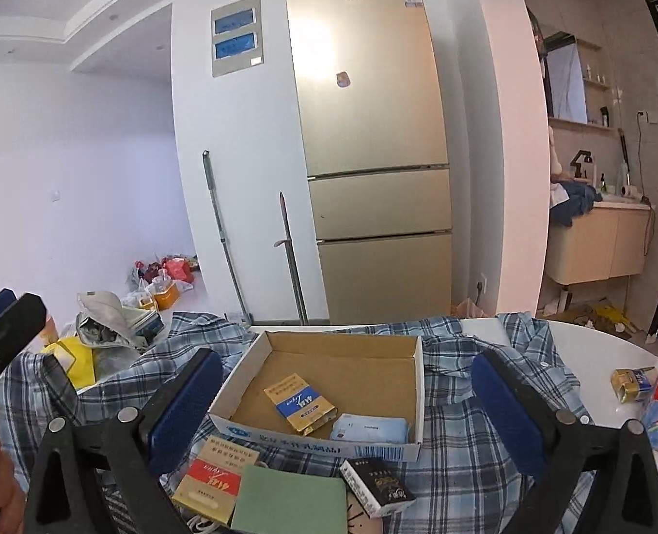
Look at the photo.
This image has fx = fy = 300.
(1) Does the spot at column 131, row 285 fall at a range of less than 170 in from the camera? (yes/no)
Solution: yes
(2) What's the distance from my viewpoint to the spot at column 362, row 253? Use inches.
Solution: The range from the camera to the spot at column 362, row 253 is 45.1 in.
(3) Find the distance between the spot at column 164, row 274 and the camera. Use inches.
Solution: The camera sees the spot at column 164, row 274 at a depth of 99.6 in.
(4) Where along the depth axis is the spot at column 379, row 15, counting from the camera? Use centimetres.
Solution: From the viewpoint of this photo, the spot at column 379, row 15 is 79.6 cm away.
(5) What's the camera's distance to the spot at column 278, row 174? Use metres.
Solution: Along the camera's viewing axis, the spot at column 278, row 174 is 1.594 m out.
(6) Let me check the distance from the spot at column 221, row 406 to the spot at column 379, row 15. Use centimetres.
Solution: Going straight from the spot at column 221, row 406 to the spot at column 379, row 15 covers 123.8 cm.
